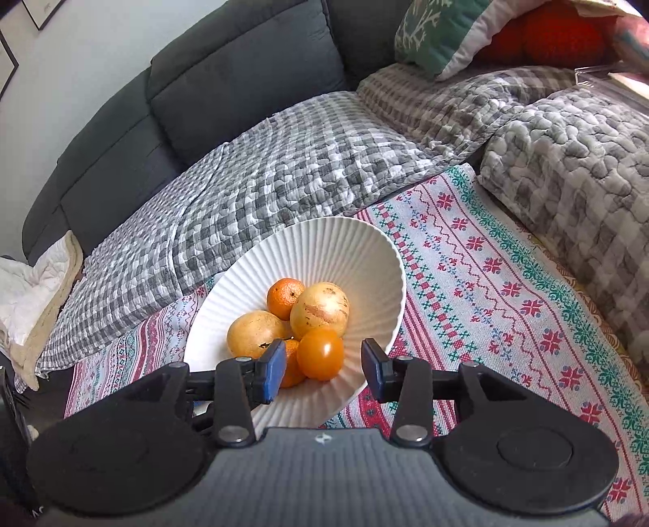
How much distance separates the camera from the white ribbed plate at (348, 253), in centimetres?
25.8 cm
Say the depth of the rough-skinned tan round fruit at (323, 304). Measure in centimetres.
21.1 cm
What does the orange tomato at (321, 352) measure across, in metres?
0.030 m
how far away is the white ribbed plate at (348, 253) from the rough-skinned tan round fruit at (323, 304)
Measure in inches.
2.5 in
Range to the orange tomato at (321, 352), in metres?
0.184 m
